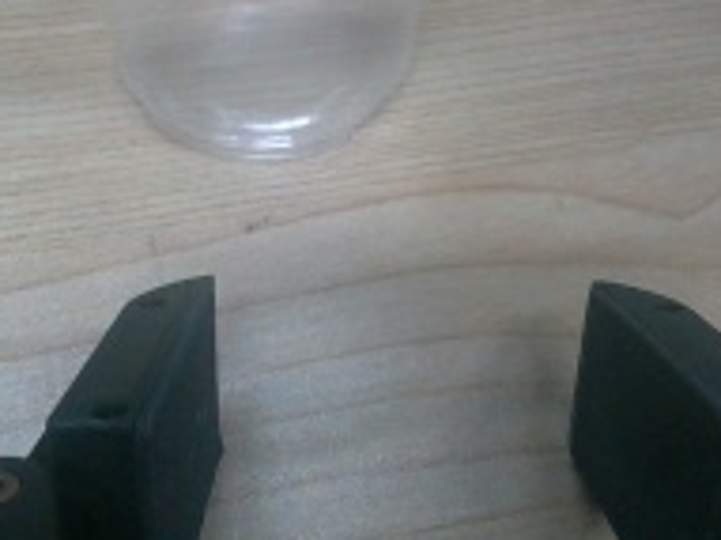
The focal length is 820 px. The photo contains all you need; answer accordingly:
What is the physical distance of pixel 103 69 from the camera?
0.14m

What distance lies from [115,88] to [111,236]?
30 mm

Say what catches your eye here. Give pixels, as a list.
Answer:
- clear plastic cup [273,39]

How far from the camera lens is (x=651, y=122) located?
0.459ft

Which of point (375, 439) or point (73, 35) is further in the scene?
point (73, 35)

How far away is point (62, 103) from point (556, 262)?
3.33 inches

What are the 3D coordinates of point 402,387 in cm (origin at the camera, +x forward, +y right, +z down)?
(11.2, 0.6, 1.6)

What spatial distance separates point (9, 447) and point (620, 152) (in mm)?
103

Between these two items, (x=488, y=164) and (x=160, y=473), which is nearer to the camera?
(x=160, y=473)

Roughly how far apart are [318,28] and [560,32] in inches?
1.70

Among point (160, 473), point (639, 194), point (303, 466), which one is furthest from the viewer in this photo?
point (639, 194)

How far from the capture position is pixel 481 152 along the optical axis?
0.442ft

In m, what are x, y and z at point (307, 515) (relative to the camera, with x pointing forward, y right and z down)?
(0.102, -0.007, 0.031)

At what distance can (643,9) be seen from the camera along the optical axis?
0.508 feet

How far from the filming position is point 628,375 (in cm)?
8.4

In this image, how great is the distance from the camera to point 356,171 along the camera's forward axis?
0.13m

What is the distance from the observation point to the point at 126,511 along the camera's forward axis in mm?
67

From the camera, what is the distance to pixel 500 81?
143 mm
